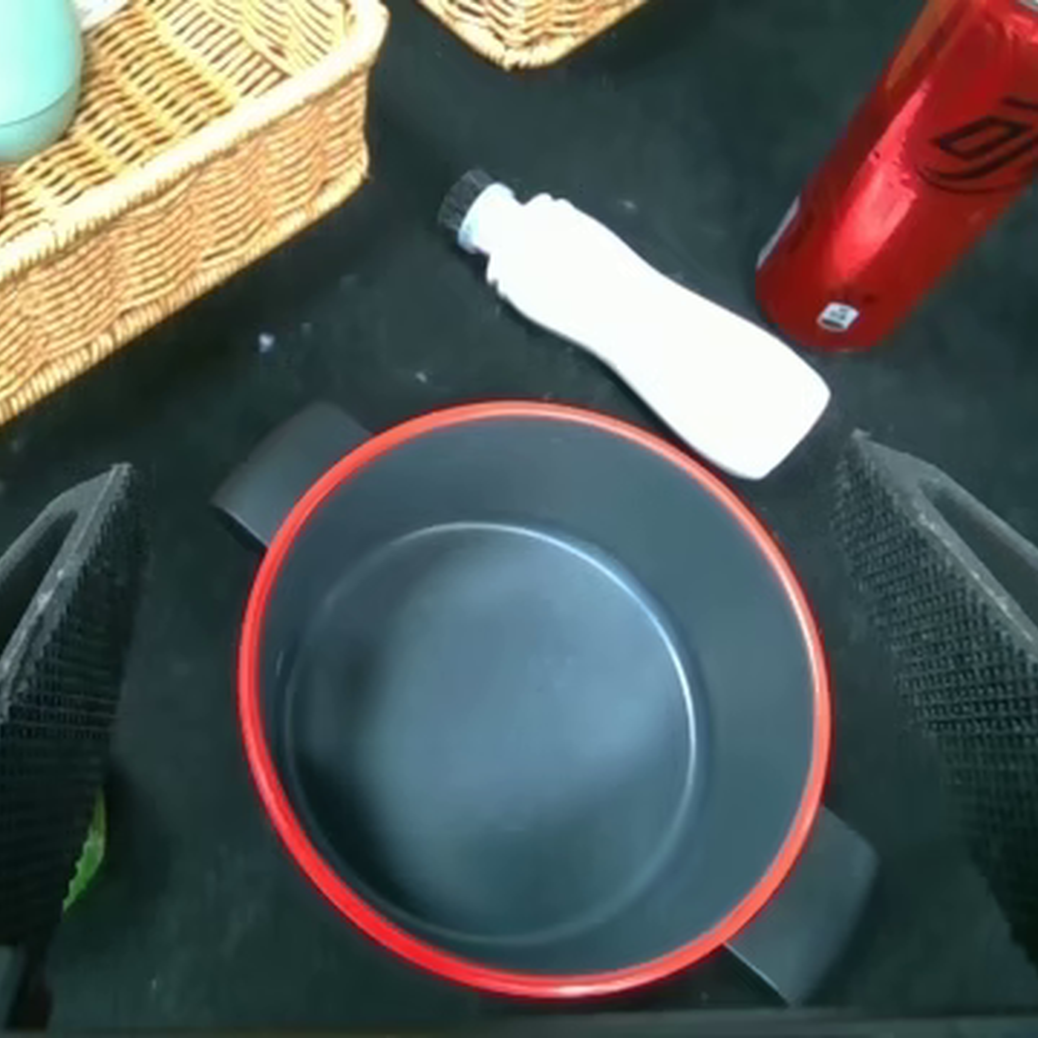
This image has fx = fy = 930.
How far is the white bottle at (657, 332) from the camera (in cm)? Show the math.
Physical size ≈ 14.8 cm
Endpoints: (465, 180), (797, 443)
Apparent size = √((797 - 465)² + (443 - 180)²) = 424 px
Depth = focal length × physical size / apparent size = 930 × 14.8 / 424 = 32.5 cm
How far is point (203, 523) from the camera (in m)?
0.30
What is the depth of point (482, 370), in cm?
33.8
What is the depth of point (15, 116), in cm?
32.0
